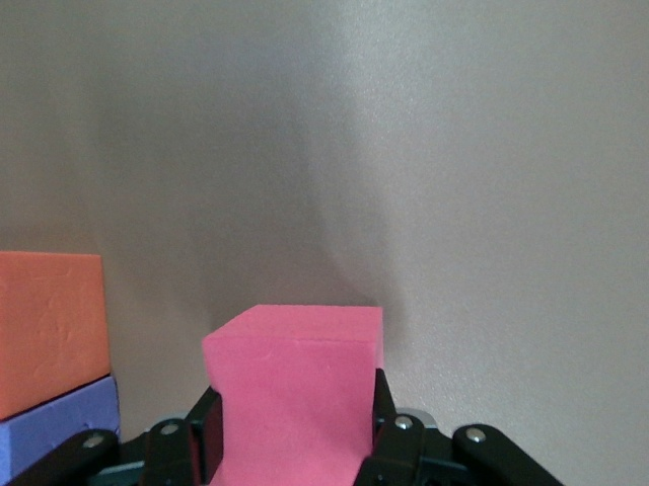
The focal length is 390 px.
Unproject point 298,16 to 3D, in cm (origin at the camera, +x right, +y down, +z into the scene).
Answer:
(-1.4, -11.5, 19.6)

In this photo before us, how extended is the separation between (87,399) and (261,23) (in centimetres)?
19.6

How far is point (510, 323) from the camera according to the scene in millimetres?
183

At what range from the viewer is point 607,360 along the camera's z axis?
0.591 ft

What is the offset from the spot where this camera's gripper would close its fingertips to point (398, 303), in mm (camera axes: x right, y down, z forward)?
(44, -32, 23)

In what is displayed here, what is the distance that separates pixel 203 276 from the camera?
19.2 centimetres

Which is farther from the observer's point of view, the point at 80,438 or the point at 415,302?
the point at 415,302

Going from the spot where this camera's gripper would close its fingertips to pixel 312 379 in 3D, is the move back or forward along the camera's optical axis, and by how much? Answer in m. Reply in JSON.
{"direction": "back", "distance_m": 0.036}

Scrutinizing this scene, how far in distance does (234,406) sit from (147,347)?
84mm

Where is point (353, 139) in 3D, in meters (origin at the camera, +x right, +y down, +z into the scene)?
(0.013, -0.051, 0.191)

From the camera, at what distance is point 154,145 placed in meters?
0.20

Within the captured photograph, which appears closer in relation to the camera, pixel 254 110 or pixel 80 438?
pixel 80 438

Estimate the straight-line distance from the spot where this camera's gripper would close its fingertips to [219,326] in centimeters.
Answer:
5.3

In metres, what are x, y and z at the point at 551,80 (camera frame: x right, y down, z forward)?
(0.108, -0.079, 0.187)

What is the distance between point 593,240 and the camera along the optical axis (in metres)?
0.18

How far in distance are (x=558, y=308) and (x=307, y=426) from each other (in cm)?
13.0

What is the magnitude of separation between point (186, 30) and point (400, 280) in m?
0.17

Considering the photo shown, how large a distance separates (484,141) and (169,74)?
6.29 inches

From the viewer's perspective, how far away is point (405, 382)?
0.18 metres

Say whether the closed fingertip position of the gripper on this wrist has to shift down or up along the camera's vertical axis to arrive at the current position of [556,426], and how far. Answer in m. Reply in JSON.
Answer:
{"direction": "down", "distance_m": 0.025}

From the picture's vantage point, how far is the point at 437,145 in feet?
0.62

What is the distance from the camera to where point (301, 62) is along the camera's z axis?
0.19 m

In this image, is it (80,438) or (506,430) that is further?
(506,430)

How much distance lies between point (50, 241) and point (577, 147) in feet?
0.86

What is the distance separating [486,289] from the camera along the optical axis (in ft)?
0.60
